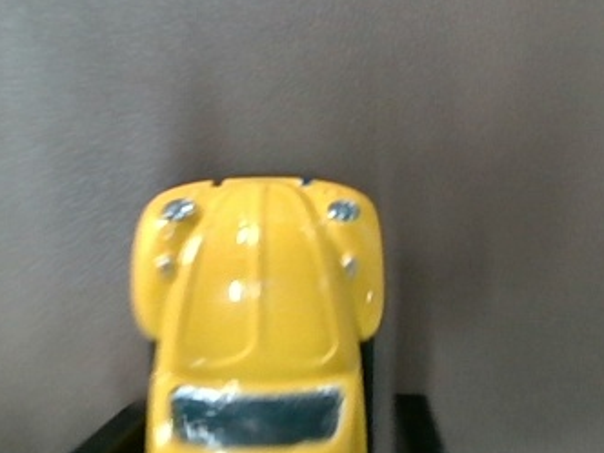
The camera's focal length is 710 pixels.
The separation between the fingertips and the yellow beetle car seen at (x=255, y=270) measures 6.2 cm.
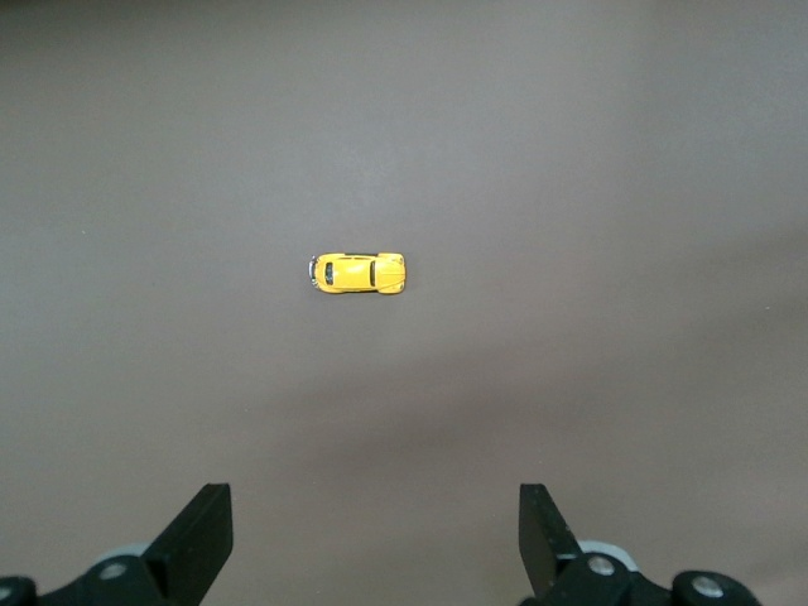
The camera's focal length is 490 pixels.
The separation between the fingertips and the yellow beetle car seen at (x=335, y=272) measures 42.3 cm.
